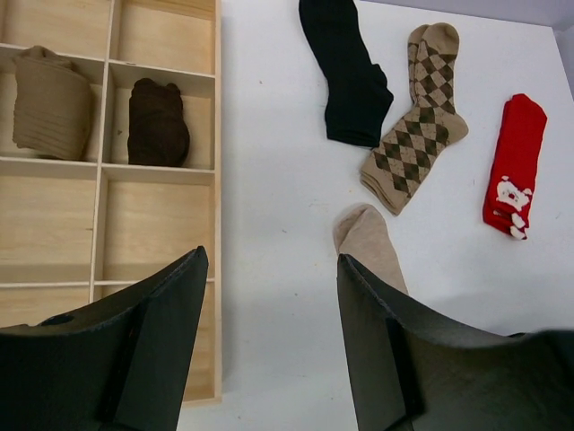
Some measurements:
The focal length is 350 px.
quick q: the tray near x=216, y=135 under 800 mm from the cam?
yes
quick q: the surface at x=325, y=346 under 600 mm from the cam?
yes
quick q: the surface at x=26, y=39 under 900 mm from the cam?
yes
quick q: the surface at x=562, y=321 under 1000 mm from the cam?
yes
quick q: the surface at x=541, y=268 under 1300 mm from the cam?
yes
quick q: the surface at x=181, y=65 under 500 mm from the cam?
yes
